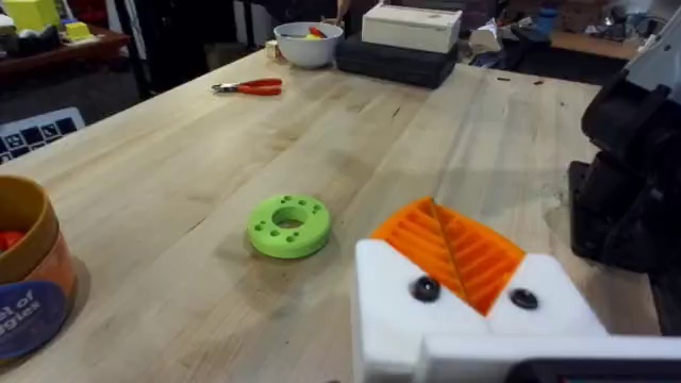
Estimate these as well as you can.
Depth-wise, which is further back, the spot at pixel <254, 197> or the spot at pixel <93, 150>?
the spot at pixel <93, 150>
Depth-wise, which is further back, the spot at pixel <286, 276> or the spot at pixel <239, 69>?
the spot at pixel <239, 69>
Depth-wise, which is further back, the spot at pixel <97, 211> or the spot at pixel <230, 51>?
the spot at pixel <230, 51>
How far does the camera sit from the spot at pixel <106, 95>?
302.4 cm
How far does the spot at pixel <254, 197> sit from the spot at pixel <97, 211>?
17.9 cm
